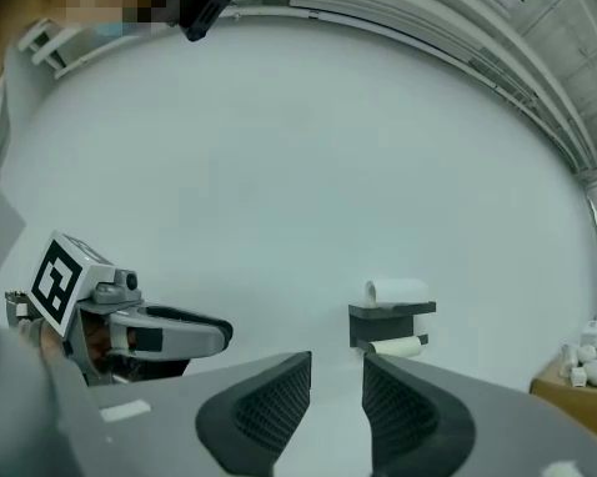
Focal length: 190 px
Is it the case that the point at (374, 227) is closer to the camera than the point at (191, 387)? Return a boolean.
false
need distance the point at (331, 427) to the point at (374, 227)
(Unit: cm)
50 cm
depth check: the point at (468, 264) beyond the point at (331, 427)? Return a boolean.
true
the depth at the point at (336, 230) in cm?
44 cm
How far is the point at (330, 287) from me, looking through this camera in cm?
40 cm
